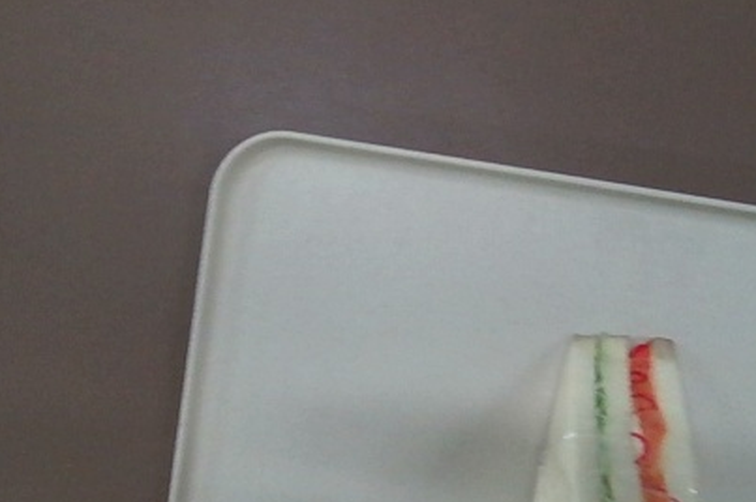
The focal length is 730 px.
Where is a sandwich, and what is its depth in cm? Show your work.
Location: (627, 478)
Opposite edges: (537, 477), (697, 494)
Apparent size = √((697 − 537)² + (494 − 477)²) = 161 px
Real size ≈ 6.8 cm
Depth = focal length × real size ÷ apparent size = 730 × 6.8 ÷ 161 = 30.8 cm
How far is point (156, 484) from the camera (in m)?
0.372
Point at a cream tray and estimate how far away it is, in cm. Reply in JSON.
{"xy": [364, 375], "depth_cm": 35.6}
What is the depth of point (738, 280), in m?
0.338
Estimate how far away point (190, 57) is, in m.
0.351
